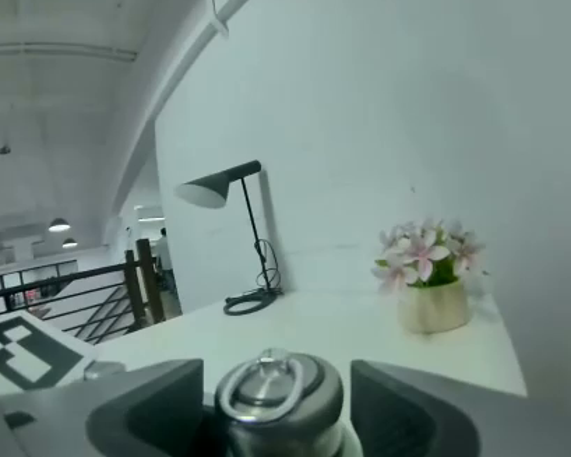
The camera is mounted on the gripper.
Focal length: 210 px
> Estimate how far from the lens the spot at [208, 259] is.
about 1.1m
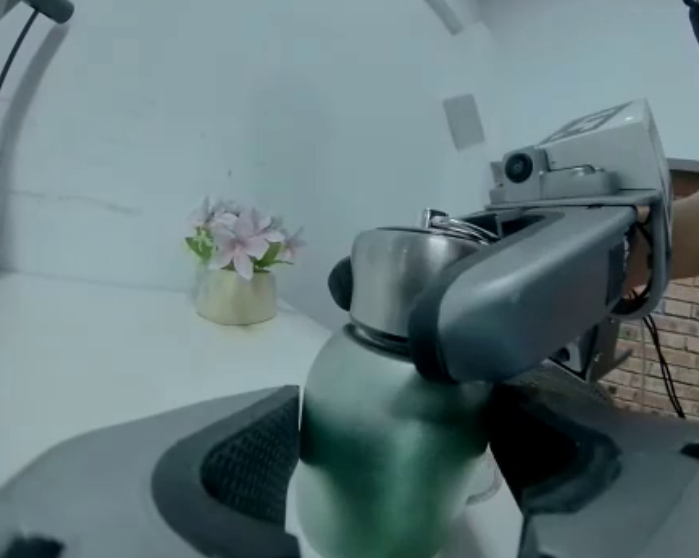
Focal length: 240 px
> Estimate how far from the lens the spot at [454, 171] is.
about 1.0m
